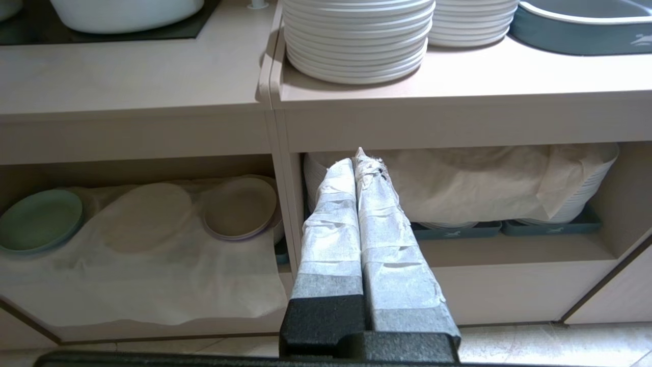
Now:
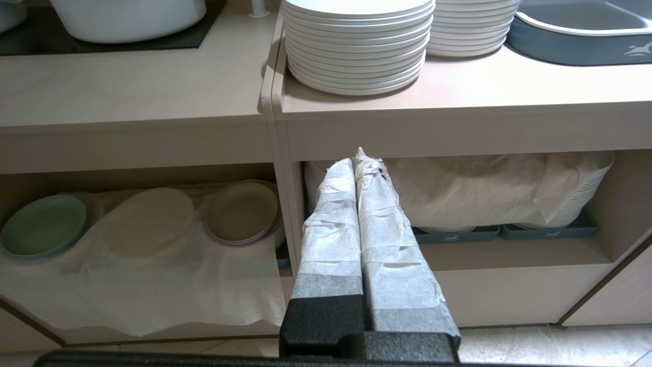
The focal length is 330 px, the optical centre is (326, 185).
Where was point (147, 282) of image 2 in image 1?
[144, 278]
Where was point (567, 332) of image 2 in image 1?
[569, 329]
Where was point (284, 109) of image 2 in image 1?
[282, 97]
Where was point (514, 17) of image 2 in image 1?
[518, 6]
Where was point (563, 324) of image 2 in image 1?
[565, 322]
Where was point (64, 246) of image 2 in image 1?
[59, 241]
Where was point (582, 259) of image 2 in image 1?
[585, 255]
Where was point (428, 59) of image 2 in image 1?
[430, 48]
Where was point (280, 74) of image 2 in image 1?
[278, 62]
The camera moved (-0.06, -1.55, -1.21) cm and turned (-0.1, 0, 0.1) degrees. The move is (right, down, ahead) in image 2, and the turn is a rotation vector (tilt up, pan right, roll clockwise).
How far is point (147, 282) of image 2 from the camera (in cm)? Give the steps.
Match in image 1: (144, 278)
Lens distortion: small
With the camera's turn undone = (144, 278) rotated by (0.1, 0, -0.1) degrees = (144, 278)
Shift in y = 278 - 282 = -4 px, too small to triangulate
Estimated depth ≈ 83.0 cm
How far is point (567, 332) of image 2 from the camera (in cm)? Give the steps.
Match in image 1: (569, 329)
Lens distortion: small
With the camera's turn undone = (569, 329) rotated by (0.1, 0, -0.1) degrees = (569, 328)
Shift in y = 328 - 332 = -4 px, too small to triangulate
Estimated depth ≈ 108.6 cm
